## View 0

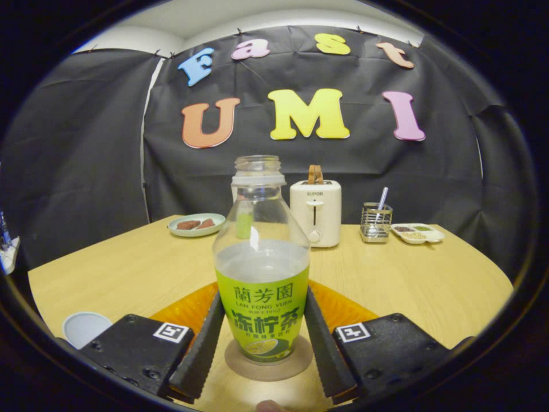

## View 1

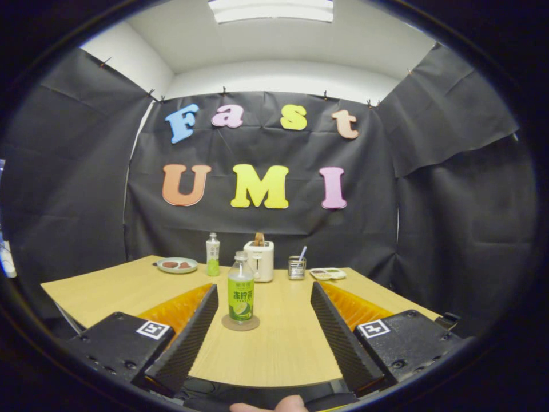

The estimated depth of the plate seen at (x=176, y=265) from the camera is 732 mm.
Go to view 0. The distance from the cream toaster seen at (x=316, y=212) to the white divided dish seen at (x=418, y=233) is 334 mm.
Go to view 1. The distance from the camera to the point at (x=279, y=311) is 420 mm.
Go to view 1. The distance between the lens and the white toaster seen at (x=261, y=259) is 676 mm.
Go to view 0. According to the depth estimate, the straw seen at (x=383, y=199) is 467 mm from the camera.
